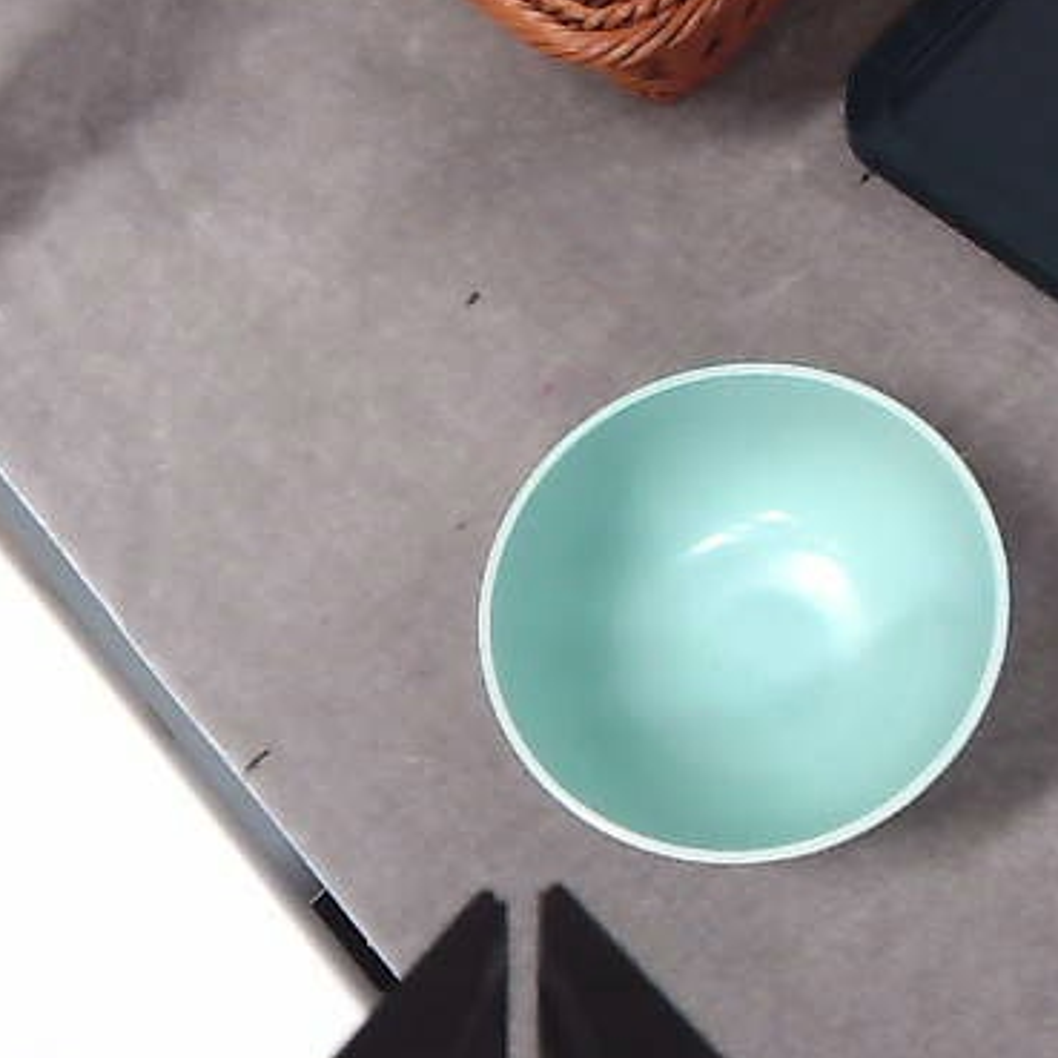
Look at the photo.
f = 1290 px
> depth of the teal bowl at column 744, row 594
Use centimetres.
Approx. 34.8 centimetres.
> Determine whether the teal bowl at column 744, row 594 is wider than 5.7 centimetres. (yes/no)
Yes.
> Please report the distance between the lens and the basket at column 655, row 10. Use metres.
Approx. 0.343 metres.
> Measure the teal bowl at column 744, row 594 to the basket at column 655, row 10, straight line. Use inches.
Approx. 6.2 inches.
